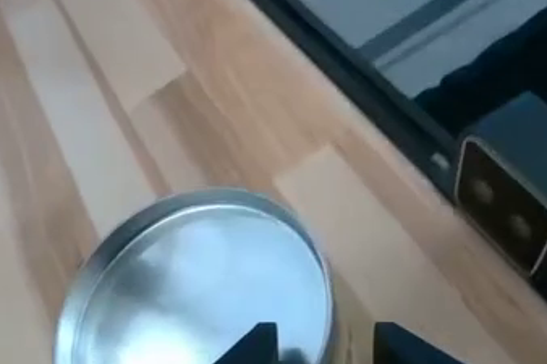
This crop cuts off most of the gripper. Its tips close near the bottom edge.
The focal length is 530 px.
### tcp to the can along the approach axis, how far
0.7 inches

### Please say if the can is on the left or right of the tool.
left

